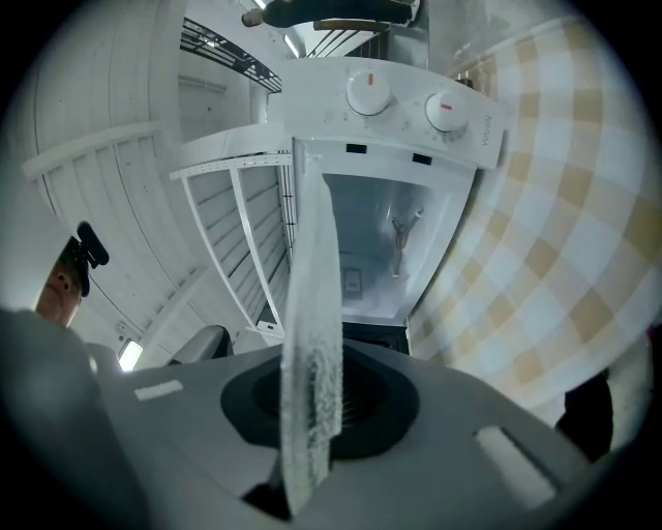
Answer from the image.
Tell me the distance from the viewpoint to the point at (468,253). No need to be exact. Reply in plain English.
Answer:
0.18m.
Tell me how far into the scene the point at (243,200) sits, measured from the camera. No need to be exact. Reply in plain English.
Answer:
0.78m.
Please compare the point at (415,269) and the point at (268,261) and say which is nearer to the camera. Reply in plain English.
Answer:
The point at (415,269).
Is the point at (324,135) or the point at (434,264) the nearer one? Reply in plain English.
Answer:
The nearer one is the point at (324,135).
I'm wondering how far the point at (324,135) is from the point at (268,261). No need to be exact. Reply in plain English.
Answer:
Roughly 1.23m in a straight line.
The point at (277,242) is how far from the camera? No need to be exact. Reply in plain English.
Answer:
1.42m.
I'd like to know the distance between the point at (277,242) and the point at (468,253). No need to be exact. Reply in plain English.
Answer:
Estimated: 1.42m.
